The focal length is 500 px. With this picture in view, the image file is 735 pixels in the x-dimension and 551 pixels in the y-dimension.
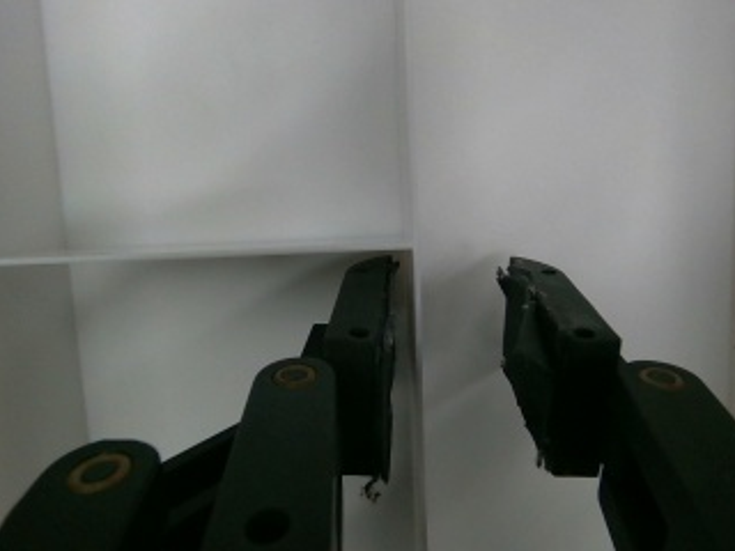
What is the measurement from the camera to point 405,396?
0.12 m

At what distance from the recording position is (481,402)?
11.5cm

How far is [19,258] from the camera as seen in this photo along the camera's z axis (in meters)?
0.10

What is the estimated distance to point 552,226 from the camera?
0.361 feet

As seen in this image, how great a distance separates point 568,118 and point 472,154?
0.91 inches

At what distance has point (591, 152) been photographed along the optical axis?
0.11 m

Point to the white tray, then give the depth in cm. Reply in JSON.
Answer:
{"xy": [566, 148], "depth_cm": 10.8}

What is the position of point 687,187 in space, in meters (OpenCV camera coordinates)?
(0.073, -0.020, 0.108)

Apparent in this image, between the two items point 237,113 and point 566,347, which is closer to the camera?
point 566,347

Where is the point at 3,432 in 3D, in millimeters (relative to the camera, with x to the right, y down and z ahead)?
(-67, 29, 97)

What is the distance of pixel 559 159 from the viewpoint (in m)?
0.11

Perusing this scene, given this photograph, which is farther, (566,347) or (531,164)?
(531,164)

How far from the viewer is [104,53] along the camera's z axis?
0.11 m

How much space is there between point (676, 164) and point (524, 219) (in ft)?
0.12

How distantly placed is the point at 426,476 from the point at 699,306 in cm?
7.6

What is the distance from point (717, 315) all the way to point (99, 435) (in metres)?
0.15

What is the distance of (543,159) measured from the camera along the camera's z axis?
108 mm
